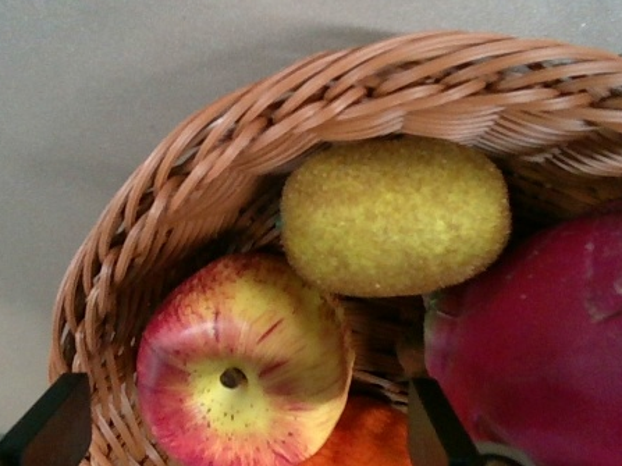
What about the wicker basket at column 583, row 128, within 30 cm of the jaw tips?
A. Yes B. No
A. Yes

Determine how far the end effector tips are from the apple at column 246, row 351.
2.1 cm.

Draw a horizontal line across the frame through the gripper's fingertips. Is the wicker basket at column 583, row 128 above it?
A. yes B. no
A. yes

